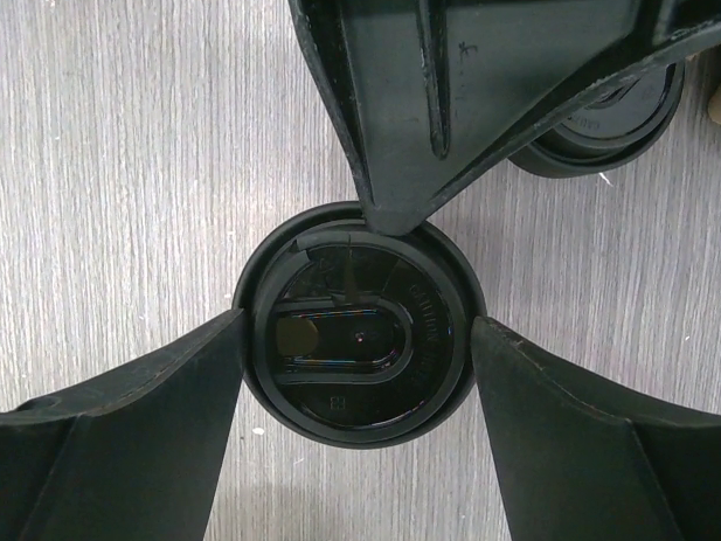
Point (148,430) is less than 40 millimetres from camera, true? No
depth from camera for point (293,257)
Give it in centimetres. 14
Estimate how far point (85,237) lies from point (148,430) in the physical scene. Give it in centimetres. 20
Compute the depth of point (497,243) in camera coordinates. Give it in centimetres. 25
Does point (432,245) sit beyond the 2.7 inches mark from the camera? Yes
